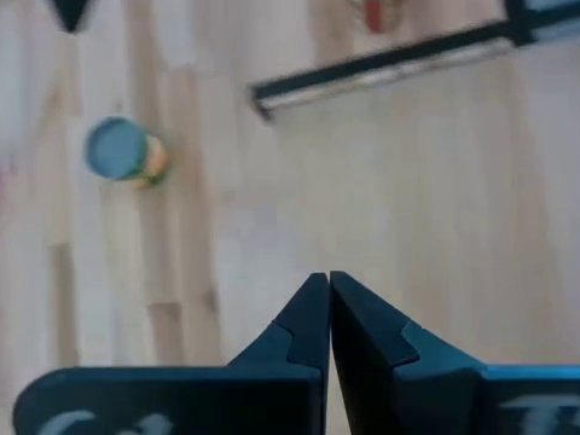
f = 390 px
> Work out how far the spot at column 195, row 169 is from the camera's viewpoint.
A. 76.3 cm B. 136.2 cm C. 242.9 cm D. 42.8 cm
D.
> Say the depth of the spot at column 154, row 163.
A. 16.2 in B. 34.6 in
A.
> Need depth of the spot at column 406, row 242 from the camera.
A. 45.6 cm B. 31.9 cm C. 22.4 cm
C.
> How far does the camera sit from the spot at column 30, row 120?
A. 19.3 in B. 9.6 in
A.
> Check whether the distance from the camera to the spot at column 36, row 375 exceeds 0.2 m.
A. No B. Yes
B.
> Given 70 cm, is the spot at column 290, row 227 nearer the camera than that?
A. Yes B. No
A.
